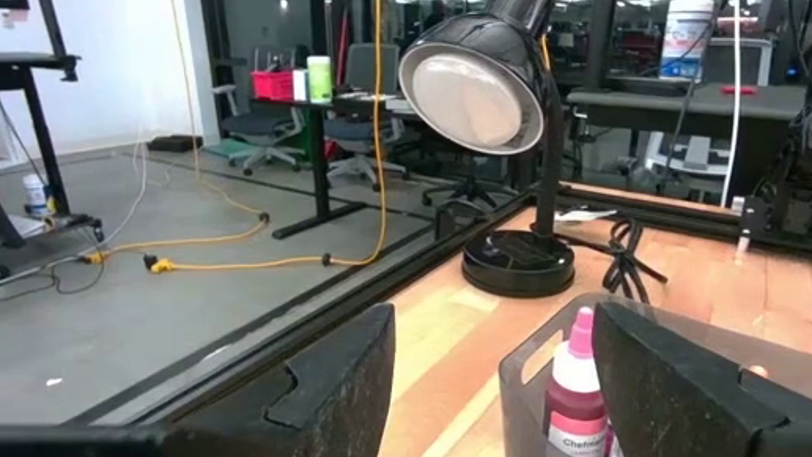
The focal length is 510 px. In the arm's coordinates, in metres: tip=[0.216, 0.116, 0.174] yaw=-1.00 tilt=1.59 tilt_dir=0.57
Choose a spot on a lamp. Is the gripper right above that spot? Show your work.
Lamp: at (487, 92)
Spot straight below the gripper: below the picture
Offset right in the picture ≈ 0.013 m
Offset up in the picture ≈ 0.300 m
Picture right, in the arm's axes = (cos(yaw), sin(yaw)) = (cos(-1.00), sin(-1.00)) = (0.540, -0.841)
Picture up, in the arm's axes = (-sin(yaw), cos(yaw)) = (0.841, 0.540)
Move = offset right · picture right + offset up · picture up = 0.013 · (0.540, -0.841) + 0.300 · (0.841, 0.540) = (0.259, 0.151) m
New position = tip + move = (0.216, 0.116) + (0.259, 0.151) = (0.475, 0.267) m
Distance to move = √(0.259² + 0.151²) = 0.300 m
Lined up (within 0.02 m)? 0.300 ≥ 0.02, so no
